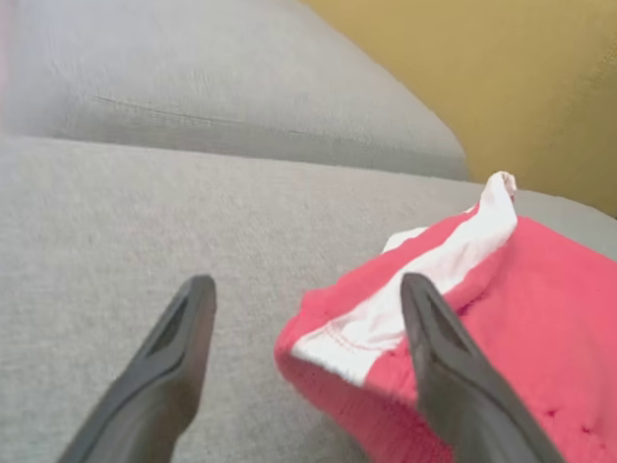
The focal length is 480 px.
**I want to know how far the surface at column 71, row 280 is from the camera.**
0.181 m.

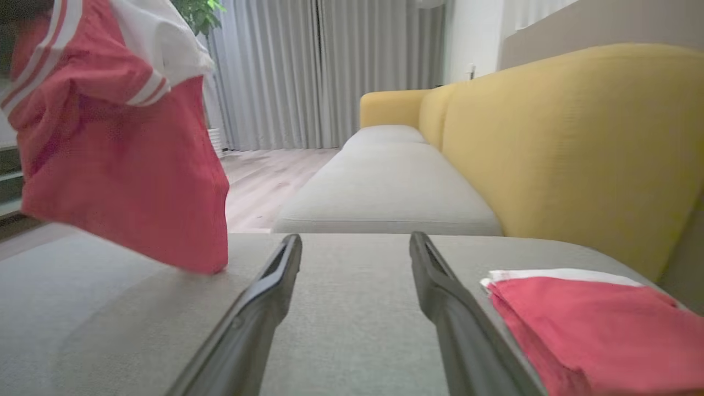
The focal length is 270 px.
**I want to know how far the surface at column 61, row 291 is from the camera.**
0.336 m.

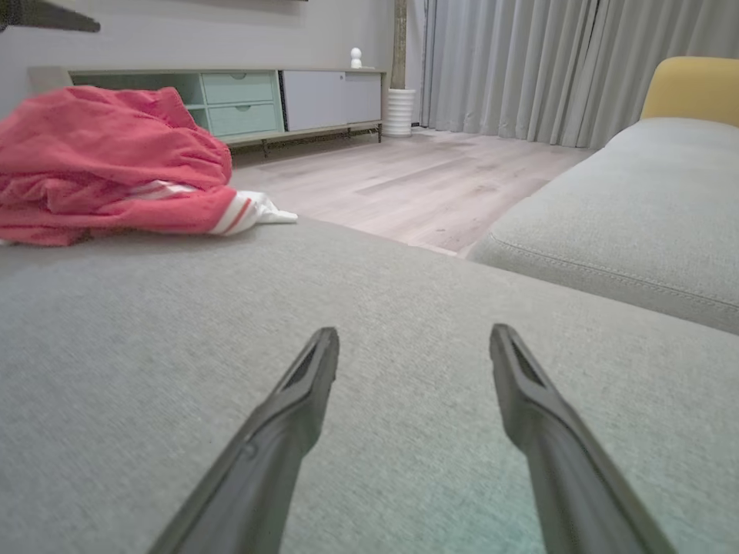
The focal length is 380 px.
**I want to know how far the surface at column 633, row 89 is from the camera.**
2.699 m.

